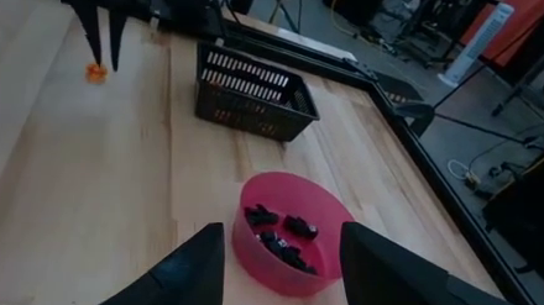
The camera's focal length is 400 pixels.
### Calculate the distance from the point at (82, 213) to the point at (534, 77).
A: 174 inches
B: 113 inches
C: 267 inches
D: 73 inches
A

### So how far away from us is the point at (356, 29) in this picture?
A: 547 inches
B: 88 inches
C: 161 inches
D: 297 inches
C

### Along the viewing direction, how far away is the point at (170, 10)?
A: 40 inches
B: 10 inches
C: 25 inches
D: 16 inches
C

